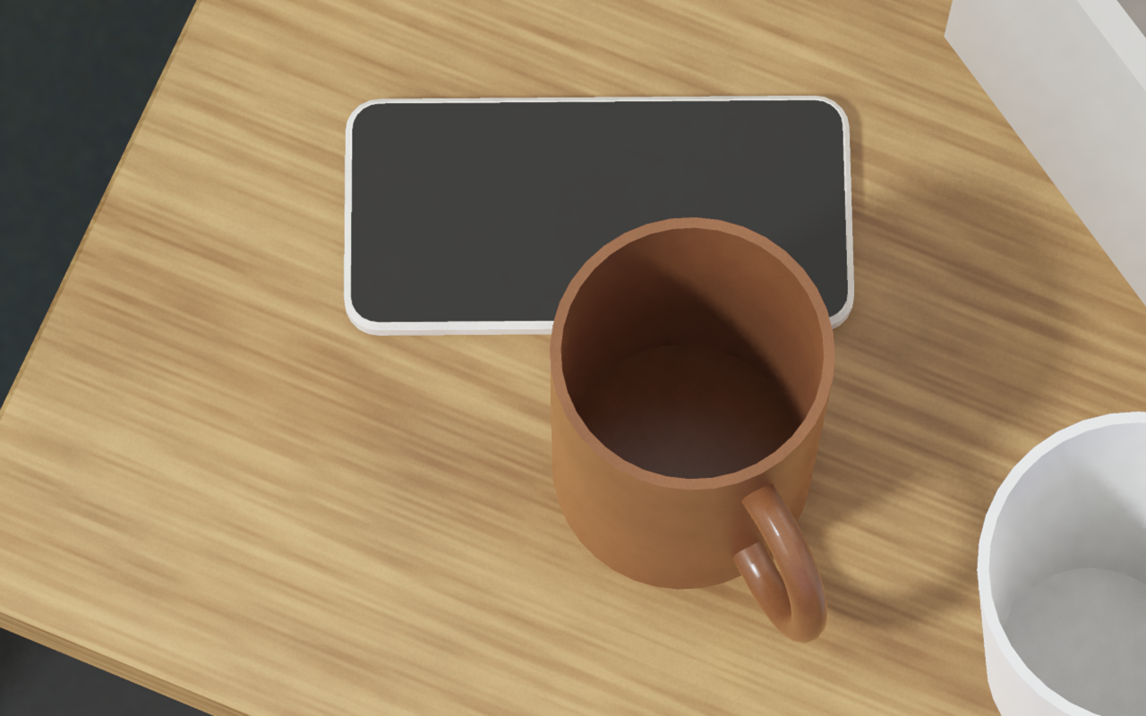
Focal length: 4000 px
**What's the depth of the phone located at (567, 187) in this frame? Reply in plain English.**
Estimated at 120.4 centimetres.

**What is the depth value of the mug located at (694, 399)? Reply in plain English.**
Estimated at 118.9 centimetres.

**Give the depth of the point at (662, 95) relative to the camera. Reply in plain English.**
I'd estimate 122.2 centimetres.

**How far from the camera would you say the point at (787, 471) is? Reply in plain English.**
Around 109.1 centimetres.

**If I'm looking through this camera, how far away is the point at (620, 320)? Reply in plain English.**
Somewhere near 115.3 centimetres.

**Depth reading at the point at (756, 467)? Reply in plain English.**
107.1 centimetres.

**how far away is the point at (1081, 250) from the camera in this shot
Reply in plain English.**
Approximately 120.7 centimetres.

